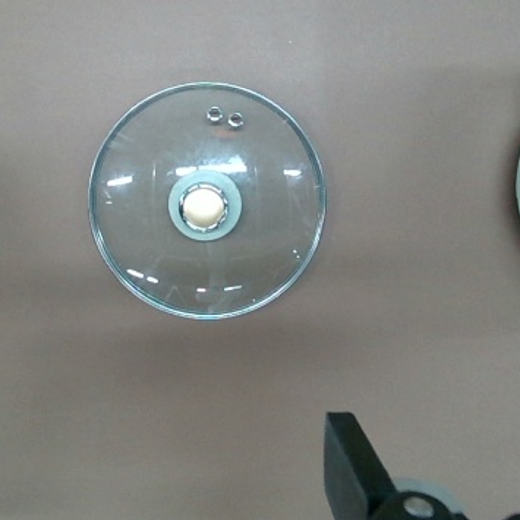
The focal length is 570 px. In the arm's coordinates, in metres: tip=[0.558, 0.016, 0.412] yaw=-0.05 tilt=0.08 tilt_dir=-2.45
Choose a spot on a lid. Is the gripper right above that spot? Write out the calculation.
Lid: at (207, 201)
Going straight down, the gripper lands at: (206, 223)
Gap right in the image ≈ 0.000 m
Gap up in the image ≈ 0.021 m
Image right, in the arm's axes = (cos(yaw), sin(yaw)) = (cos(-0.05), sin(-0.05)) = (0.999, -0.050)
Image up, in the arm's axes = (-sin(yaw), cos(yaw)) = (0.050, 0.999)
Move = gap right × image right + gap up × image up = 0.000 × (0.999, -0.050) + 0.021 × (0.050, 0.999) = (0.001, 0.021) m
Goal = tip + move = (0.558, 0.016) + (0.001, 0.021) = (0.559, 0.037) m
Distance to move = √(0.001² + 0.021²) = 0.021 m
Lined up (within 0.02 m)? 0.021 ≥ 0.02, so no
